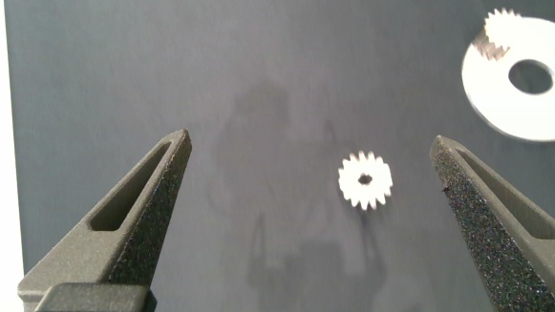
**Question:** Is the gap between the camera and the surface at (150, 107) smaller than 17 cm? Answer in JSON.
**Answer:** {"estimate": false}

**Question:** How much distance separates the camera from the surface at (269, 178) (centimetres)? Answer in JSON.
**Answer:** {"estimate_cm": 33.6}

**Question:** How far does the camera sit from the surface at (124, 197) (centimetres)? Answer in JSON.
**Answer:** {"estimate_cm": 9.0}

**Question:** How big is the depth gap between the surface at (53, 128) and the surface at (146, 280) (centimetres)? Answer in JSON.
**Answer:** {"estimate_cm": 29.0}

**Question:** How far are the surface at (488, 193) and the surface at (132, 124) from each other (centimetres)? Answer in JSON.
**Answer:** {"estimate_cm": 36.5}

